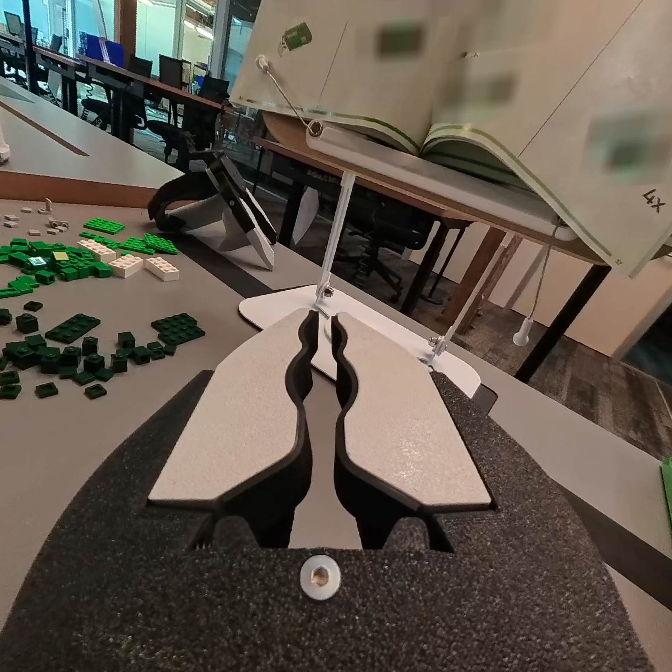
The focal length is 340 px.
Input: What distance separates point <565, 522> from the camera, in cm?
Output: 6.2 cm or so.
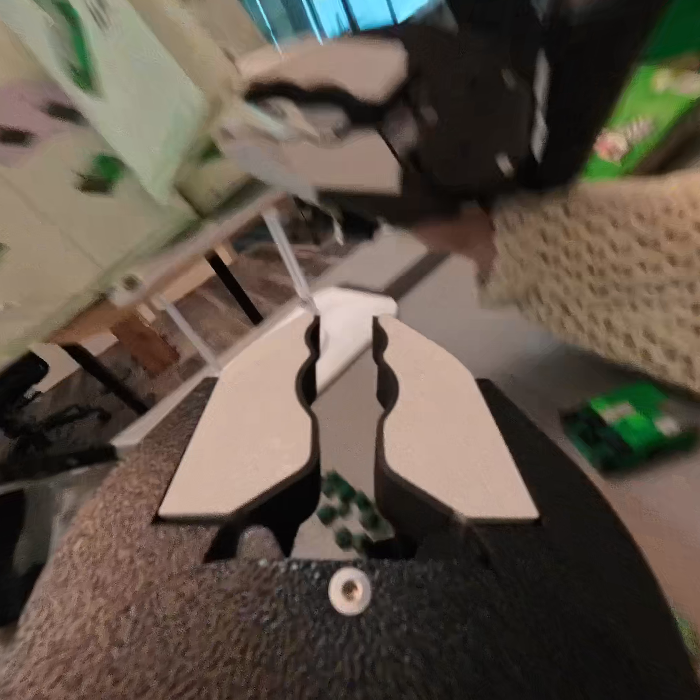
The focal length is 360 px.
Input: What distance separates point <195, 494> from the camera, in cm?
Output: 6.6 cm or so.
